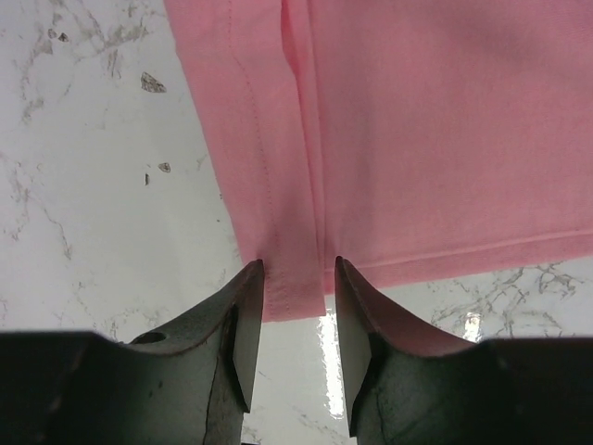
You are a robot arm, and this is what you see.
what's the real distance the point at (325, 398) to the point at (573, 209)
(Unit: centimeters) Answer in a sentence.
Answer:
The point at (573, 209) lies at a distance from the point at (325, 398) of about 14.8 centimeters.
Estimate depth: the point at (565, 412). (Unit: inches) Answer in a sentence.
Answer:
The distance between the lens and the point at (565, 412) is 1.2 inches.
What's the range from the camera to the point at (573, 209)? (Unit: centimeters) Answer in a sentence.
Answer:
In camera coordinates, the point at (573, 209) has a depth of 12.9 centimeters.
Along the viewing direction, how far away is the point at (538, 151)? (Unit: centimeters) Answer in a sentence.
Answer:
Measured from the camera, the point at (538, 151) is 12.3 centimeters away.
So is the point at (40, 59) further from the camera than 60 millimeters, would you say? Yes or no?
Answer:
yes
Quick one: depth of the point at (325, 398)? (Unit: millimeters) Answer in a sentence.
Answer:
The range from the camera to the point at (325, 398) is 198 millimeters.
